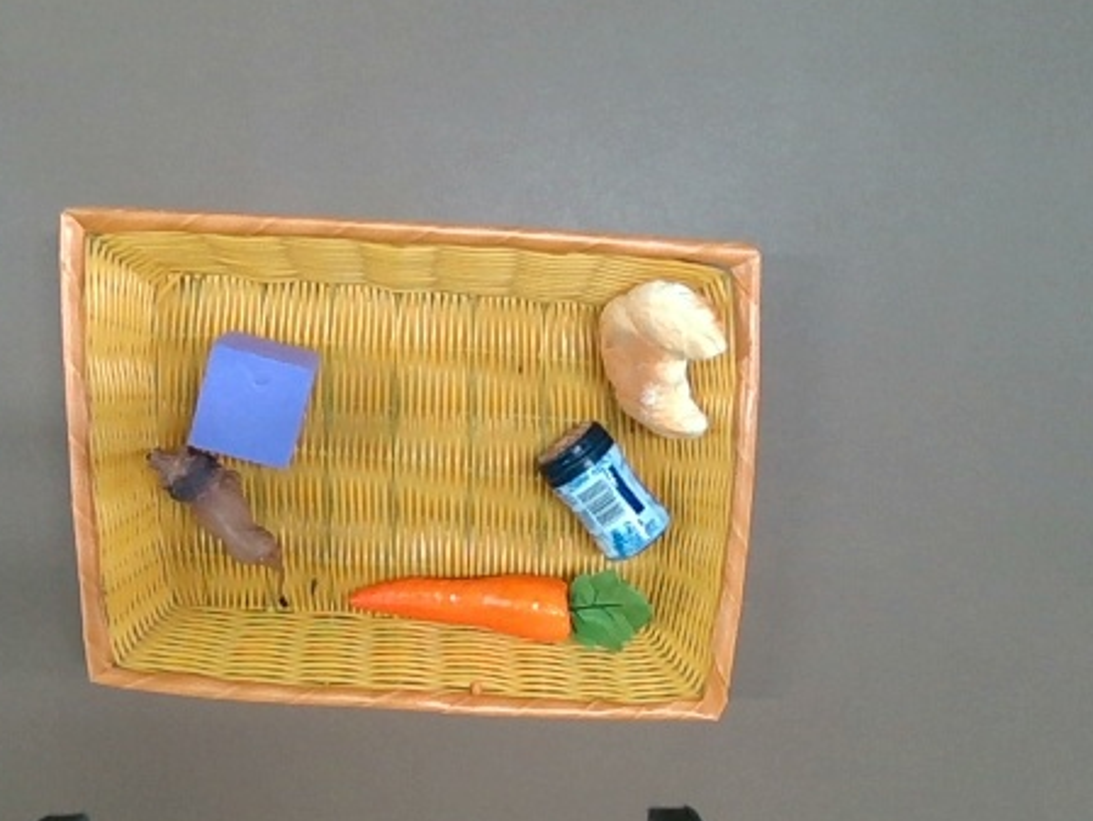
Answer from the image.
How wide does the basket measure?
a) 0.392 meters b) 0.715 meters
a) 0.392 meters
What's the z-distance of the basket from the camera?
a) 0.588 meters b) 5.464 meters c) 1.237 meters d) 2.599 meters
a) 0.588 meters
